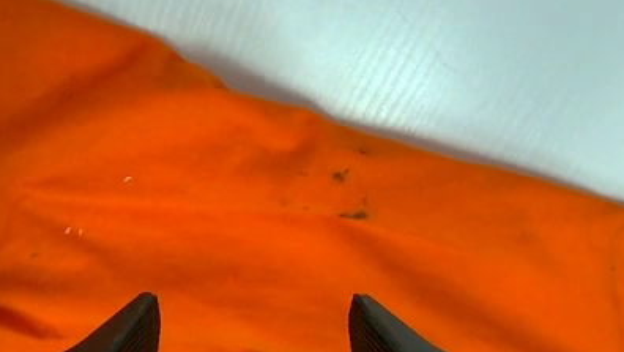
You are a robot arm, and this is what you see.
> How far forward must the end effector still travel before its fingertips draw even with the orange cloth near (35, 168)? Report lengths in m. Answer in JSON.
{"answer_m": 0.103}
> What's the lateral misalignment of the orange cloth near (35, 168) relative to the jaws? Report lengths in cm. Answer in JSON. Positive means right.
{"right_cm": -9.1}
